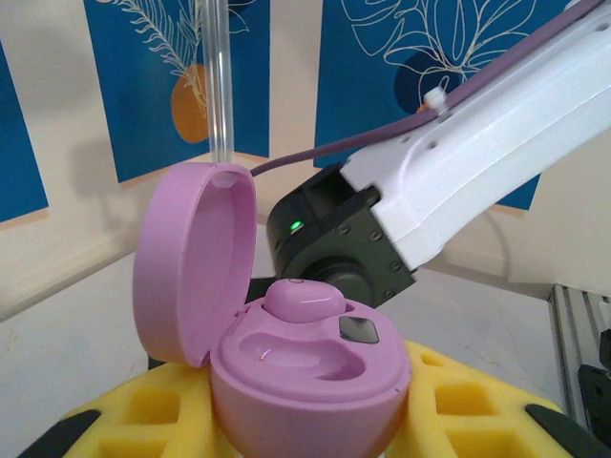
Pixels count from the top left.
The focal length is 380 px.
**Question:** Say how far the pink earbud located at (296,301) is from the pink charging case located at (334,410).
A: 0.034 meters
B: 0.020 meters
**Answer:** A

**Question:** So how long's the pink earbud located at (296,301)? [m]
**Answer:** 0.020 meters

**Question:** What's the range from the camera to the pink earbud located at (296,301)?
A: 0.087 meters
B: 0.134 meters
**Answer:** A

